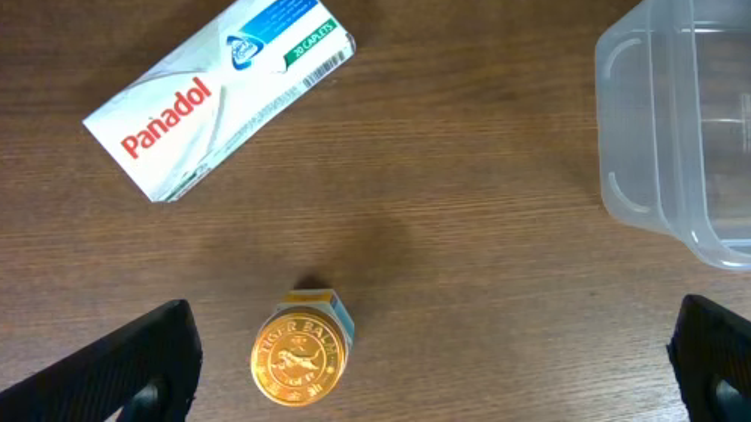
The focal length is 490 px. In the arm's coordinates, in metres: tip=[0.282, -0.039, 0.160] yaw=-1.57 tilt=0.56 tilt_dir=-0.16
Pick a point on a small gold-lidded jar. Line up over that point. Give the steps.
Small gold-lidded jar: pixel (303, 345)
Going straight down, the gripper lands at: (405, 243)
Error right in the picture ≈ -0.044 m
Error up in the picture ≈ -0.037 m
Picture right, in the arm's axes = (cos(yaw), sin(yaw)) = (cos(-1.57), sin(-1.57)) = (0.001, -1.000)
Picture up, in the arm's axes = (-sin(yaw), cos(yaw)) = (1.000, 0.001)
Move = error right * picture right + error up * picture up = -0.044 * (0.001, -1.000) + (-0.037) * (1.000, 0.001) = (-0.037, 0.044) m
Goal = tip + move = (0.282, -0.039) + (-0.037, 0.044) = (0.245, 0.005) m
Distance to move = sqrt((-0.037)^2 + 0.044^2) = 0.057 m
Already lined up (within 0.02 m)? 0.057 >= 0.02, so no
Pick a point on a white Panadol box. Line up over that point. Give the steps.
White Panadol box: pixel (177, 120)
Going straight down, the gripper lands at: (405, 243)
Error right in the picture ≈ -0.108 m
Error up in the picture ≈ 0.059 m
Picture right, in the arm's axes = (cos(yaw), sin(yaw)) = (cos(-1.57), sin(-1.57)) = (0.001, -1.000)
Picture up, in the arm's axes = (-sin(yaw), cos(yaw)) = (1.000, 0.001)
Move = error right * picture right + error up * picture up = -0.108 * (0.001, -1.000) + 0.059 * (1.000, 0.001) = (0.059, 0.108) m
Goal = tip + move = (0.282, -0.039) + (0.059, 0.108) = (0.341, 0.069) m
Distance to move = sqrt(0.059^2 + 0.108^2) = 0.123 m
Already lined up (within 0.02 m)? 0.123 >= 0.02, so no
